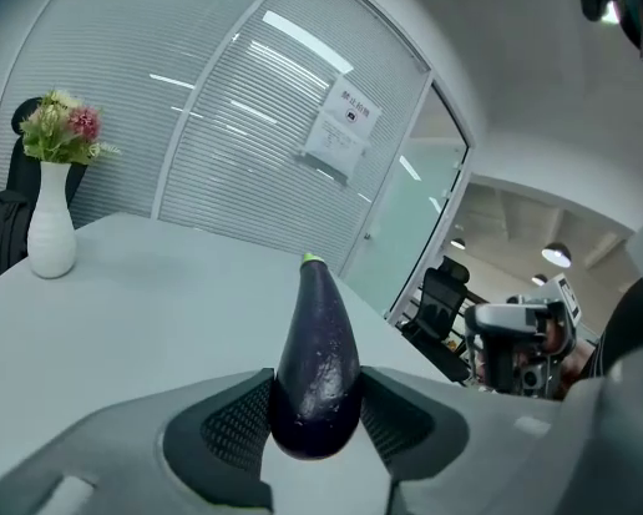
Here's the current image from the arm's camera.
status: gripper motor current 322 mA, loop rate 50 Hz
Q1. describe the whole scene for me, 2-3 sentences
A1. A gripper with dark textured pads is holding an eggplant over a white table in an office. A white vase of flowers stands on the table to the left, with glass partitions and blinds behind it. On the right there's a doorway, a black office chair and another piece of grey and black equipment.

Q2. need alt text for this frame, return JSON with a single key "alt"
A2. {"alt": "Gripper holding an eggplant above a white table in an office with glass partitions"}

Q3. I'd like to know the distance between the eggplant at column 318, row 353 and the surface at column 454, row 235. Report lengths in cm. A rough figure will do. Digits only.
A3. 675

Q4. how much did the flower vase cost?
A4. The photo can't tell me what the vase cost.

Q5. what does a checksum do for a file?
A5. It gives a short value computed from the file's data, so you can check whether the file was changed or corrupted.

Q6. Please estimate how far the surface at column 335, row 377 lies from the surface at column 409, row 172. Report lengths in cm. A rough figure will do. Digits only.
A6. 217

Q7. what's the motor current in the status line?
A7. 322 mA

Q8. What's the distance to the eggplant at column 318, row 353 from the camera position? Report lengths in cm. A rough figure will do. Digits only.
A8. 10

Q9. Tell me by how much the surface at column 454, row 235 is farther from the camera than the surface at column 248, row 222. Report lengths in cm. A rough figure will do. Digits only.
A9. 440

